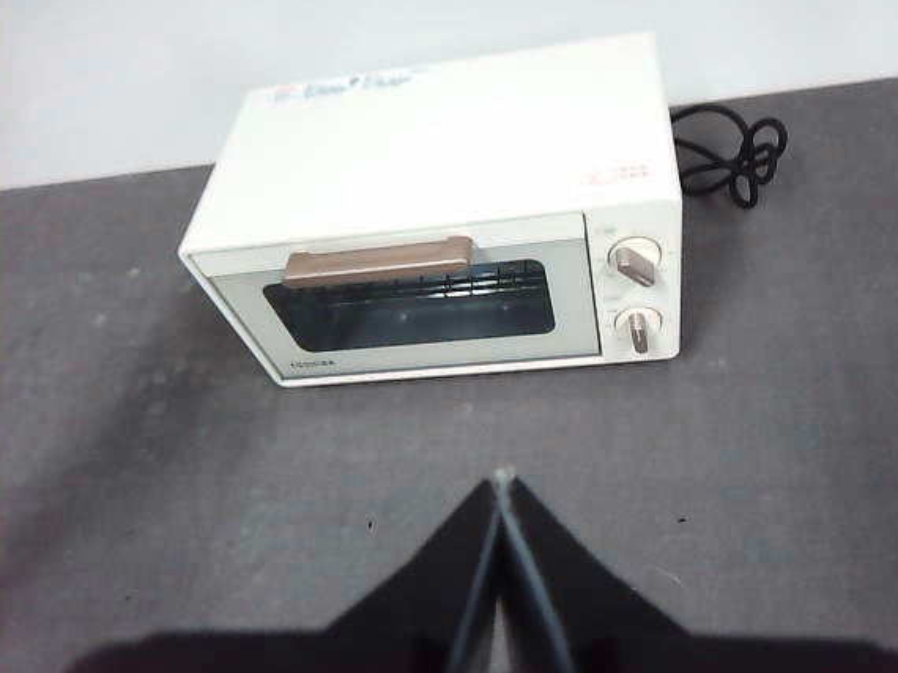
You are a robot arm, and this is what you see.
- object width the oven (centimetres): 35
